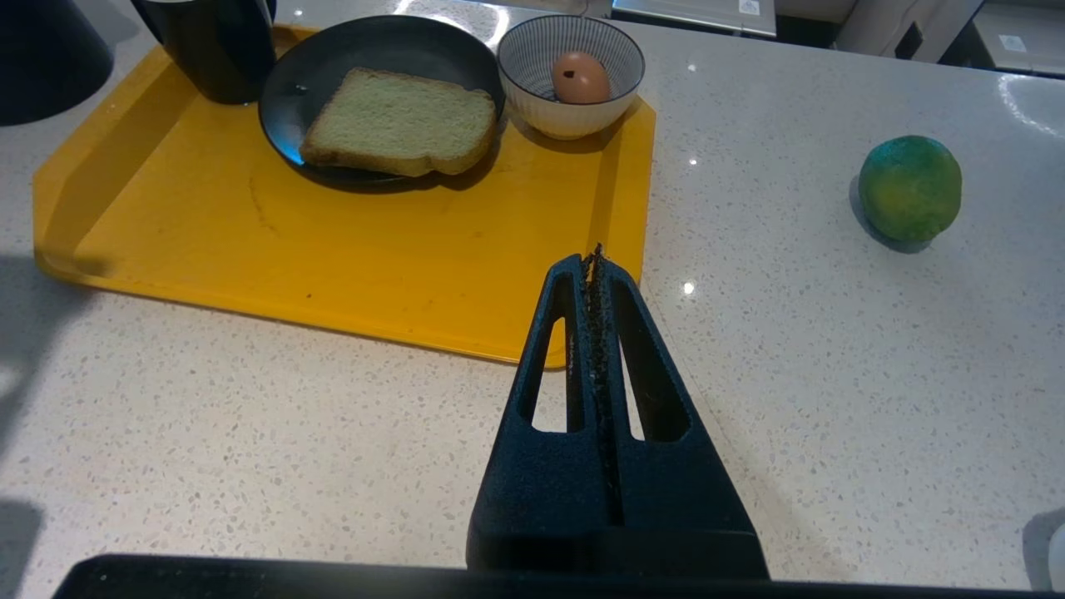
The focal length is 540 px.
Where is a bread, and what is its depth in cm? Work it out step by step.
Location: (401, 123)
Edges: (319, 114), (493, 135)
Size in pixels = √((493 − 319)² + (135 − 114)²) = 175 px
Physical size ≈ 14.0 cm
Distance from the camera = focal length × physical size ÷ size in pixels = 540 × 14.0 ÷ 175 = 43.2 cm
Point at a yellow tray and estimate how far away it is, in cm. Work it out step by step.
Location: (179, 217)
Edges: (38, 172), (643, 238)
Size in pixels = √((643 − 38)² + (238 − 172)²) = 609 px
Physical size ≈ 42.8 cm
Distance from the camera = focal length × physical size ÷ size in pixels = 540 × 42.8 ÷ 609 = 38.0 cm
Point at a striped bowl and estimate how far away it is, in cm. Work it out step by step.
Location: (549, 36)
Edges: (505, 95), (640, 50)
Size in pixels = √((640 − 505)² + (95 − 50)²) = 142 px
Physical size ≈ 11.3 cm
Distance from the camera = focal length × physical size ÷ size in pixels = 540 × 11.3 ÷ 142 = 43.0 cm
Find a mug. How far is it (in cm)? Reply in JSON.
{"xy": [212, 32], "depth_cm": 39.9}
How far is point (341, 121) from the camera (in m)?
0.41
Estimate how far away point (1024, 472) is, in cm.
31.8
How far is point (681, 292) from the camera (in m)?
0.38
